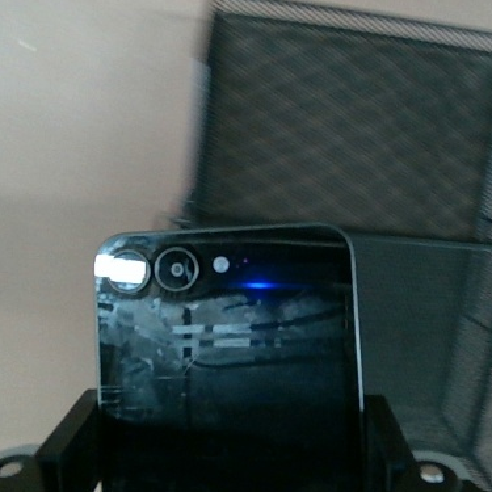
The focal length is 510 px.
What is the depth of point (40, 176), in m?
0.394
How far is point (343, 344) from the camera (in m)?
0.142
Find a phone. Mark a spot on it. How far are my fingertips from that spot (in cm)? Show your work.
Where the fingertips would meet: at (240, 412), depth: about 16.4 cm
Phone: at (231, 396), depth: about 14.1 cm
Forward = object depth - fingertip depth = 14.1 - 16.4 = -2.3 cm
Right of the fingertips: about -0.1 cm
Down from the fingertips: about -1.3 cm
Straight-line distance = sqrt(forward^2 + right^2 + down^2) = sqrt((-2.3)^2 + (-0.1)^2 + (-1.3)^2) = 2.6 cm
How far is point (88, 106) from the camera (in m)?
0.388
